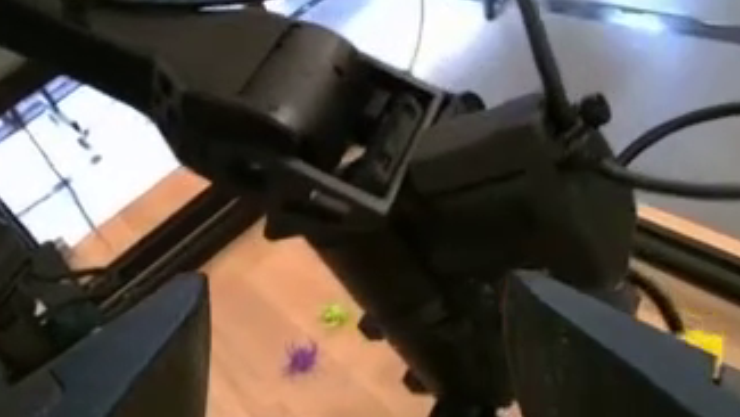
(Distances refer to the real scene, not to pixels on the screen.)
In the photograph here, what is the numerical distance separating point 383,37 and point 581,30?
0.74m

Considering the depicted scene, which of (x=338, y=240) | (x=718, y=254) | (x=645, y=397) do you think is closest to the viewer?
(x=645, y=397)

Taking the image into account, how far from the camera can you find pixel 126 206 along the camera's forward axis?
788 mm

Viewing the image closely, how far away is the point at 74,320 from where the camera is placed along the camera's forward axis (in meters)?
0.62

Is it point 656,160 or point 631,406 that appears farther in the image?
point 656,160

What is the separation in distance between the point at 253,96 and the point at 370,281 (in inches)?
3.82

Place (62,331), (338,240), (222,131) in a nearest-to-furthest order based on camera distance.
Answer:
(222,131) → (338,240) → (62,331)

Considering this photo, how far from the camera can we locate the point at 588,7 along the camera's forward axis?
241.3cm

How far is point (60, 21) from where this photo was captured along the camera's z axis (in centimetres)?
29.9

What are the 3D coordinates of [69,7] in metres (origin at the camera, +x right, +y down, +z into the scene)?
(-0.130, -0.086, 0.303)

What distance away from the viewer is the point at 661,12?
2255 millimetres

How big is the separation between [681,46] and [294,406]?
6.258ft

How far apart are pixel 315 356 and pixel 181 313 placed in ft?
1.53

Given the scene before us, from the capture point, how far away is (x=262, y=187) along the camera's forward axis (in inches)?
11.46

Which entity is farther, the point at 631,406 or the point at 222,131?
the point at 222,131

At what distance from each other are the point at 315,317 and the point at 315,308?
0.034ft

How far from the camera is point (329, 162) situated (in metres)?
0.29

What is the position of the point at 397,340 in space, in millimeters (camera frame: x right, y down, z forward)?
(12, 61, 347)

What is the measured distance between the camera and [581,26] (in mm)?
2354

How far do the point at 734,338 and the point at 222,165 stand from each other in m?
0.32

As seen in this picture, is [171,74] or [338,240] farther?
[338,240]

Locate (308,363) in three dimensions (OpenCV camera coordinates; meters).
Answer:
(-0.046, 0.113, 0.543)

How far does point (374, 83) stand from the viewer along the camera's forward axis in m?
0.32
